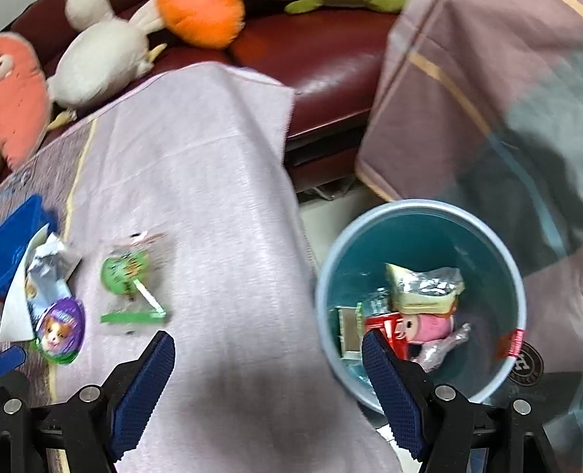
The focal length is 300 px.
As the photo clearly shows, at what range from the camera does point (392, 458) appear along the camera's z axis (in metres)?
0.236

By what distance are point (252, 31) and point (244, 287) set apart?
74.1cm

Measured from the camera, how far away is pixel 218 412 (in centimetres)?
18.6

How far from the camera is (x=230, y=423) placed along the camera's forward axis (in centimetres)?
18.1

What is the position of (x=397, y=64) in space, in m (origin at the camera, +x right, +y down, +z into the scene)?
(0.138, -0.221, 0.314)

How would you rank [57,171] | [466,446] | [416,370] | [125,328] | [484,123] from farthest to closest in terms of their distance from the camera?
[57,171] > [484,123] > [125,328] > [416,370] > [466,446]

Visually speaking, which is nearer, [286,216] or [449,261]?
[286,216]

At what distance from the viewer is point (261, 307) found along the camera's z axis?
0.733ft

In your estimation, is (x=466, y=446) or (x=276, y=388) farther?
(x=276, y=388)

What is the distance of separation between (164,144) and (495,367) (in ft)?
1.521

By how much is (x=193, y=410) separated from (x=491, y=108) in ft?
1.287

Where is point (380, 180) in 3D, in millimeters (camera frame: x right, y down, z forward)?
(138, -87, 435)

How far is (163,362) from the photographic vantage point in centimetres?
9.6

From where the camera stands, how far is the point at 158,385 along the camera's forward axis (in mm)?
89

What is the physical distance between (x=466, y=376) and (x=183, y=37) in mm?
965

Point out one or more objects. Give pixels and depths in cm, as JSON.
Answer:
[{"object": "teal bin", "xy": [508, 256], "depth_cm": 26.3}]

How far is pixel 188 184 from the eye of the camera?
0.978 ft

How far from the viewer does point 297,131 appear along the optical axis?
528mm
